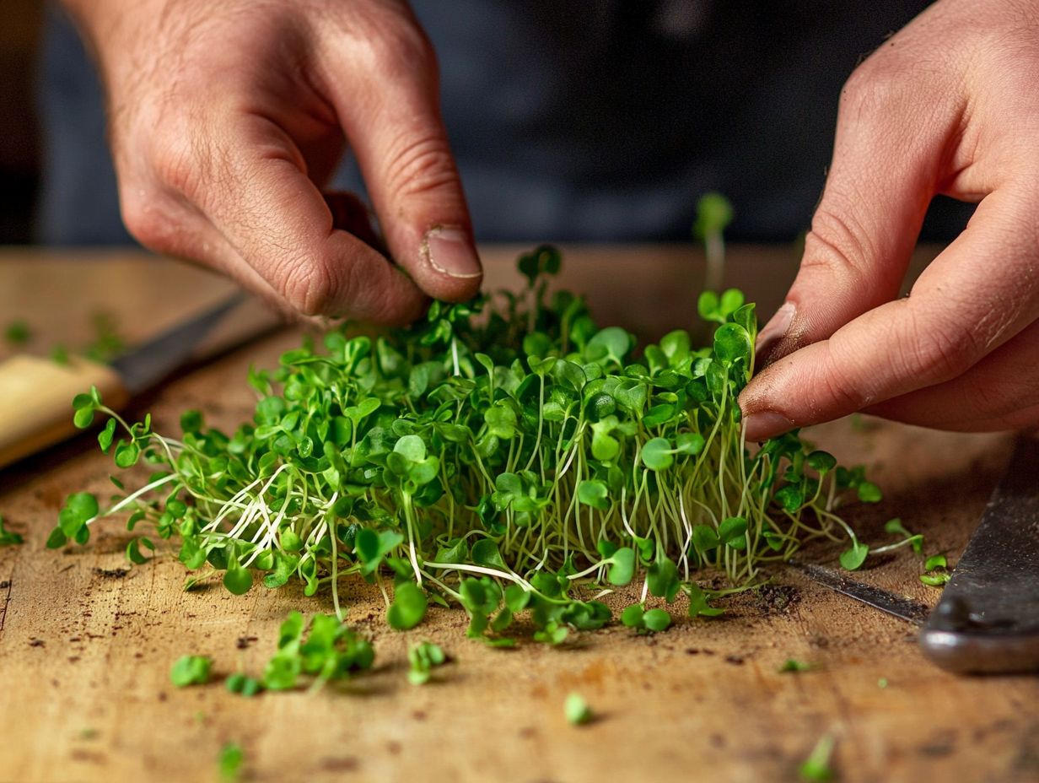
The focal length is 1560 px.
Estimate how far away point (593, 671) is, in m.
0.31
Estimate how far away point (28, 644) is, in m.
0.33
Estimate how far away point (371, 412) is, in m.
0.34
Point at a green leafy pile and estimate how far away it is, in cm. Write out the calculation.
Location: (485, 471)
Edge pixels: (74, 496), (859, 471)
Apparent size = sqrt((859 - 74)^2 + (496 - 471)^2) = 785 px
Actual size ≈ 17.5 cm
Depth = focal length * actual size / apparent size = 1560 * 17.5 / 785 = 34.8 cm
